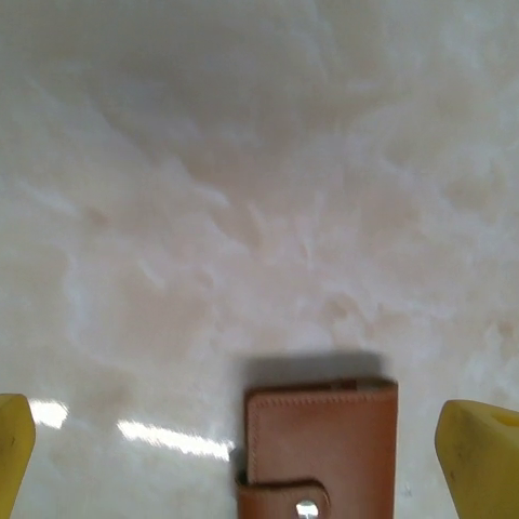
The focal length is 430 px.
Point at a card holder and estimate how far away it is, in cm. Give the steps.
Location: (322, 443)
Endpoints: (243, 448), (396, 448)
Size in pixels = 396 - 243 = 153 px
Real size: about 7.4 cm
Distance from the camera = focal length * real size / size in pixels = 430 * 7.4 / 153 = 20.8 cm
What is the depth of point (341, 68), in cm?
19.6
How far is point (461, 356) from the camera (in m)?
0.222
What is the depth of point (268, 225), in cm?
20.0
